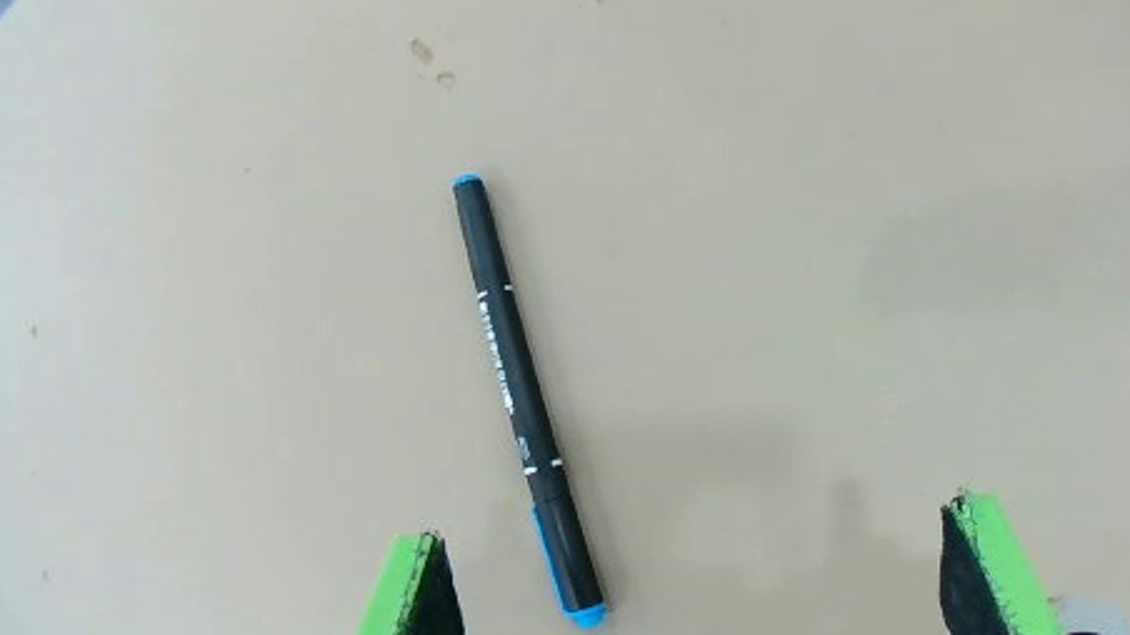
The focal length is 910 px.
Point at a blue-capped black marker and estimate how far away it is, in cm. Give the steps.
Position in the image: (561, 528)
Opposite edges: (459, 179), (589, 625)
Size in the image = √((589 − 459)² + (625 − 179)²) = 465 px
Actual size ≈ 13.0 cm
Depth = focal length × actual size ÷ size in the image = 910 × 13.0 ÷ 465 = 25.4 cm
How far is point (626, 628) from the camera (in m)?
0.241
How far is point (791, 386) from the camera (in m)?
0.241
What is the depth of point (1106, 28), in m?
0.236
